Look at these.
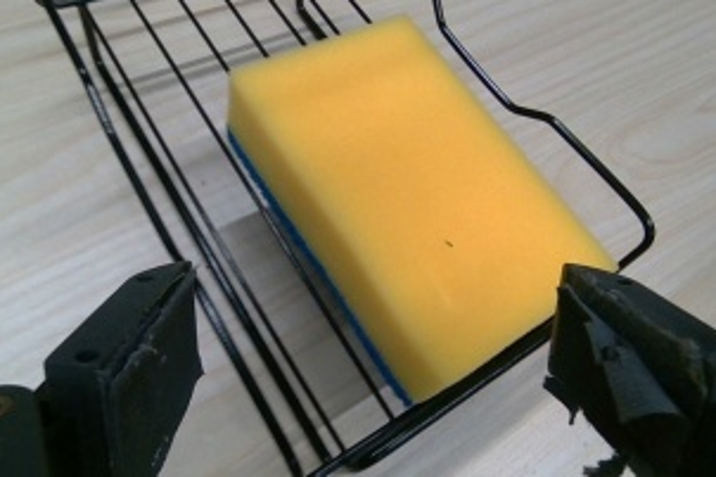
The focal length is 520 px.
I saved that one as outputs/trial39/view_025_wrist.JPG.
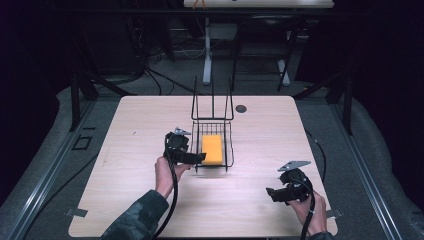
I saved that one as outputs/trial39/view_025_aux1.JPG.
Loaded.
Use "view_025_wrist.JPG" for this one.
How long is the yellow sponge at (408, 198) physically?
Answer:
10.9 cm
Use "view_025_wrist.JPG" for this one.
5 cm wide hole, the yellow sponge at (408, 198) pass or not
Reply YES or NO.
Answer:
NO
